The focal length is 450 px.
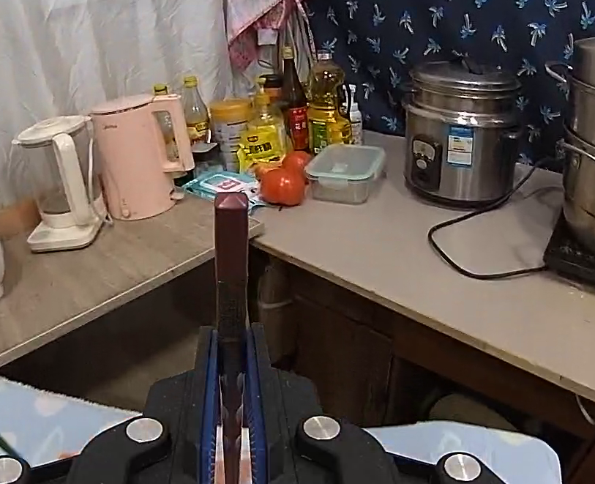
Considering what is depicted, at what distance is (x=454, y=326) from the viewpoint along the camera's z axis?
59.0 cm

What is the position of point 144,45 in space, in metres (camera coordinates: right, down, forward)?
(-0.350, -0.467, 0.955)

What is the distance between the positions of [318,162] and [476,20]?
52.0 cm

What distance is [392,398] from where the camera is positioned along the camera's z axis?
3.126 feet

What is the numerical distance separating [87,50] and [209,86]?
341 mm

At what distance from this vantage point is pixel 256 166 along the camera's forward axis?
0.995m

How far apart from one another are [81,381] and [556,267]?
986mm

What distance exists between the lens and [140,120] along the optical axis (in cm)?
79.1

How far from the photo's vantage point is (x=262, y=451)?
7.1 centimetres

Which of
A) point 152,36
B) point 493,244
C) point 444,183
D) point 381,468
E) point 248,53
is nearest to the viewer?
point 381,468

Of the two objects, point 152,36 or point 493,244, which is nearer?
point 493,244

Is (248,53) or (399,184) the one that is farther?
(248,53)

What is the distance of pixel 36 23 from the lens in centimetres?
73.4

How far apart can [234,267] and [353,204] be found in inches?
32.93

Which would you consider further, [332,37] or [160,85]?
[332,37]

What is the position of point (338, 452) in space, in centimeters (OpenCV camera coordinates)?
(0.7, 3.4, 6.8)

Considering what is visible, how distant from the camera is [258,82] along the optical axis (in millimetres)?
1248

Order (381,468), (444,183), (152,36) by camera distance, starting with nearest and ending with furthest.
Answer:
(381,468) → (444,183) → (152,36)

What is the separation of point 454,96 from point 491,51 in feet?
0.980

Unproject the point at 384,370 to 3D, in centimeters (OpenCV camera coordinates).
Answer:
(18.8, 26.8, 92.2)

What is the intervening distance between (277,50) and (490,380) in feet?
3.255

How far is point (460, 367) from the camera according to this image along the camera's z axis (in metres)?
0.718

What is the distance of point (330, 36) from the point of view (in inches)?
49.56
